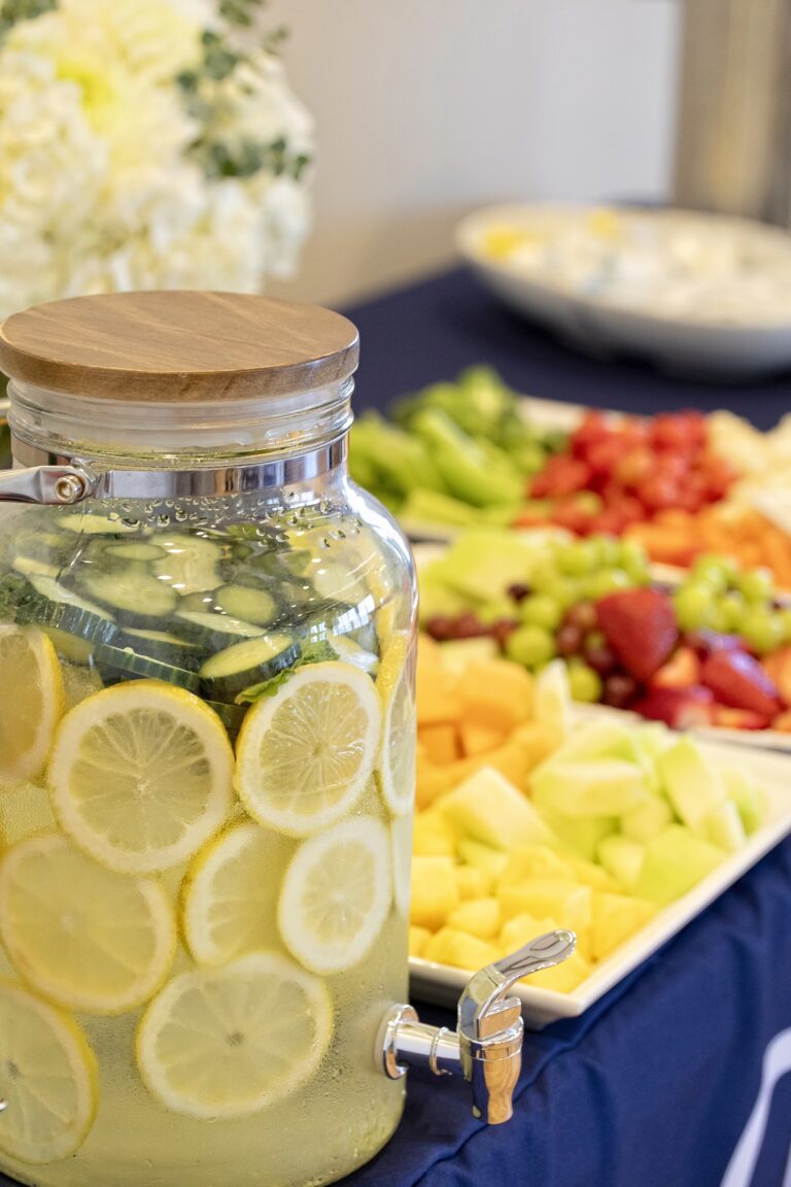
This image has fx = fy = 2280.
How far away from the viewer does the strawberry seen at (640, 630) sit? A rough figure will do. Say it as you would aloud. One hundred fourteen centimetres.
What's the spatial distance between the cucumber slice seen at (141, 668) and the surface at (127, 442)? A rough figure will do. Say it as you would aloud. Seven centimetres.
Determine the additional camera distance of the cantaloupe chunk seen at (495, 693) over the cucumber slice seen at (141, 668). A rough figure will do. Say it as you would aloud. Thirty-one centimetres.
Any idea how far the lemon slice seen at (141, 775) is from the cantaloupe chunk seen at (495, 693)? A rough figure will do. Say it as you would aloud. Thirty-three centimetres.
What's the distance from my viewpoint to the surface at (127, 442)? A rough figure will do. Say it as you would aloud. Seventy-two centimetres.
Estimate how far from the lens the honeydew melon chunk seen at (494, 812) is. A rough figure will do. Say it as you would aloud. Ninety-four centimetres.
